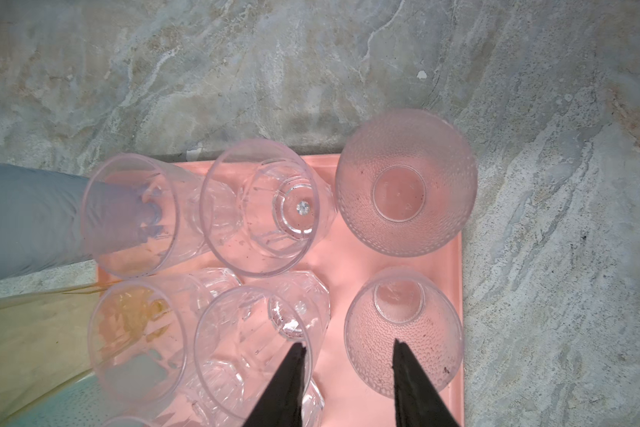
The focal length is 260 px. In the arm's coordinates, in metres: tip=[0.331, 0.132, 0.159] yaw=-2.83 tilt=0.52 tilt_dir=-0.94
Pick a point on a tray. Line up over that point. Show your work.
Tray: at (358, 417)
Going straight down, the gripper lands at: (373, 270)
Offset right in the picture ≈ -0.016 m
Offset up in the picture ≈ -0.131 m
Picture right, in the arm's axes = (cos(yaw), sin(yaw)) = (cos(-2.83), sin(-2.83)) = (-0.952, -0.307)
Picture up, in the arm's axes = (-sin(yaw), cos(yaw)) = (0.307, -0.952)
Move = offset right * picture right + offset up * picture up = -0.016 * (-0.952, -0.307) + (-0.131) * (0.307, -0.952) = (-0.025, 0.130) m
New position = tip + move = (0.331, 0.132) + (-0.025, 0.130) = (0.306, 0.262) m
Length of the move = sqrt((-0.025)^2 + 0.130^2) = 0.132 m
Lined up before the move (within 0.02 m)? 0.132 >= 0.02, so no
